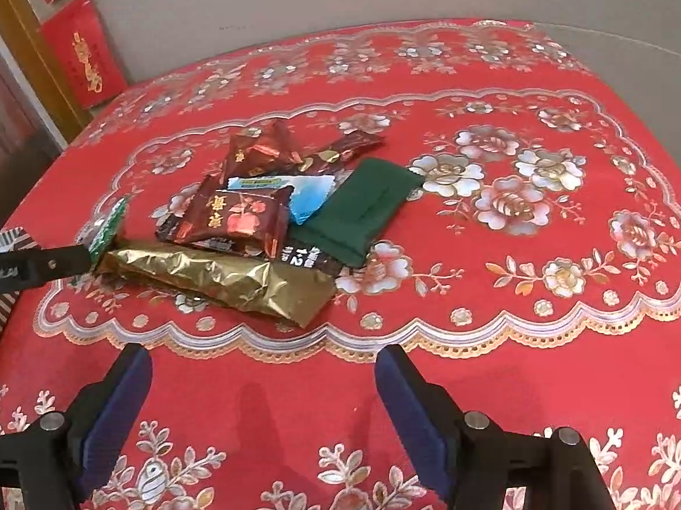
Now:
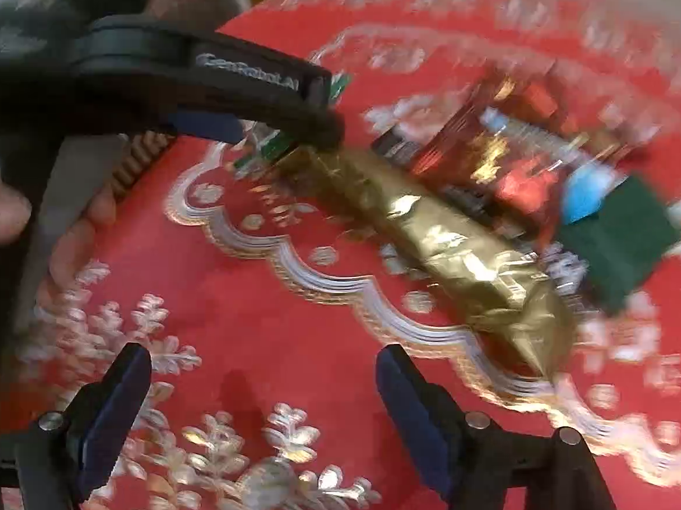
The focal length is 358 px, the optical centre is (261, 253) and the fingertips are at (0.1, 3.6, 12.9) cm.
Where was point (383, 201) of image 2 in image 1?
[165, 269]
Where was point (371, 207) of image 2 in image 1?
[160, 275]
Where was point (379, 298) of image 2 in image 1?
[179, 332]
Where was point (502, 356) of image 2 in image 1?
[276, 331]
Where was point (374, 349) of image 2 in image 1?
[187, 364]
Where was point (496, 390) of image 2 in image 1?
[277, 353]
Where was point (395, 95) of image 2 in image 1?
[171, 191]
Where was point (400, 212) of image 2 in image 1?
[176, 272]
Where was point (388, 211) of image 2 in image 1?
[170, 274]
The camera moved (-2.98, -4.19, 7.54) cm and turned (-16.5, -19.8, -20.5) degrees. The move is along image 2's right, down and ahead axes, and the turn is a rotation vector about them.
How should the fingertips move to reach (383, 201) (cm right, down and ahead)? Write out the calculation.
In image 1: (165, 269)
Lens distortion: too large to triangulate
Depth by eye: about 14.7 cm
Right of the camera: about 5.3 cm
Down from the camera: about -2.2 cm
From the fingertips = (right, down, depth) - fingertips = (5.3, -2.2, 14.7) - (0.1, 3.6, 12.9) = (5.2, -5.8, 1.8) cm
Between the fingers? no
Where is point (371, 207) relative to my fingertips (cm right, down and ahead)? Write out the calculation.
In image 1: (160, 275)
Lens distortion: too large to triangulate
Depth by eye: about 15.2 cm
Right of the camera: about 4.9 cm
Down from the camera: about -2.0 cm
From the fingertips = (right, down, depth) - fingertips = (4.9, -2.0, 15.2) - (0.1, 3.6, 12.9) = (4.8, -5.6, 2.3) cm
Between the fingers? no
